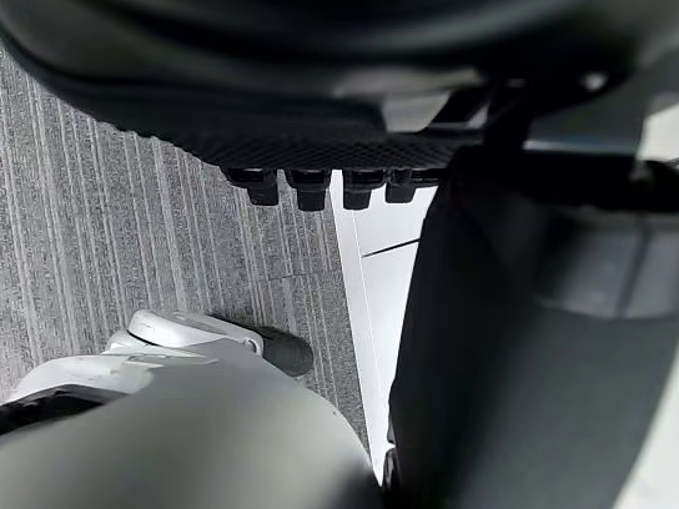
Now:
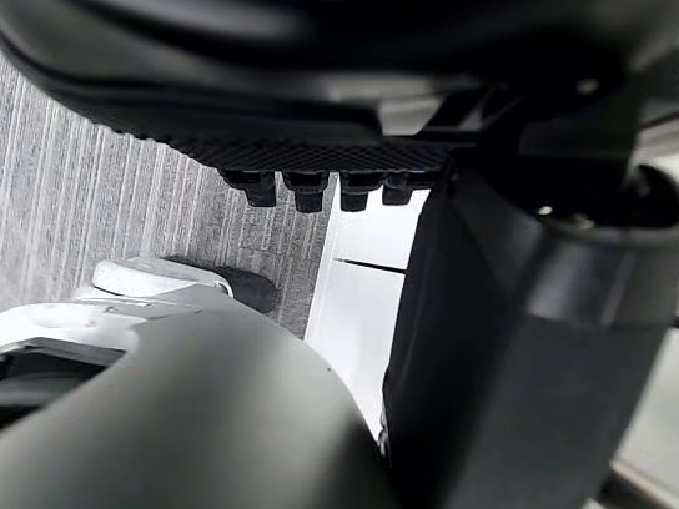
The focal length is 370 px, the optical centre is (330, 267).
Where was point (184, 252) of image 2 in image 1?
[220, 303]
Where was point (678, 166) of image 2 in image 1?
out of view
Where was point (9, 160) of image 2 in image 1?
[24, 275]
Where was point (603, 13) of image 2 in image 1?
on the gripper
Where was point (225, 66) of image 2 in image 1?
on the gripper
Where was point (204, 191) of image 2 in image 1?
[218, 241]
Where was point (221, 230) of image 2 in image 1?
[246, 270]
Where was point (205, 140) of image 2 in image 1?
on the gripper
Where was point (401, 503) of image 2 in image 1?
on the gripper
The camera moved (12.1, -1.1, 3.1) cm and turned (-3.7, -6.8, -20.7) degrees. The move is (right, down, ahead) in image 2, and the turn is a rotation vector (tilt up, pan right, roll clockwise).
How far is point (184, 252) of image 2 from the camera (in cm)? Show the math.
Match in image 1: (220, 303)
Lens distortion: small
Without the rotation = (220, 303) rotated by (3.7, 6.8, 20.7) degrees = (264, 247)
Shift in x = 264 - 184 = 80 px
Pixels from centre = 264 - 330 = -66 px
Depth = (focal length × move right - pixels from centre × move ahead) / shift = (370 × 12.1 - (-66) × 3.1) / 80 = (4477 - (-204.6)) / 80 = 4681.6 / 80 = 58.5 cm
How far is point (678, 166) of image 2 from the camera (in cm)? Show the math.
Match in image 1: out of view, so can't triangulate
Depth ≈ 14.4 cm
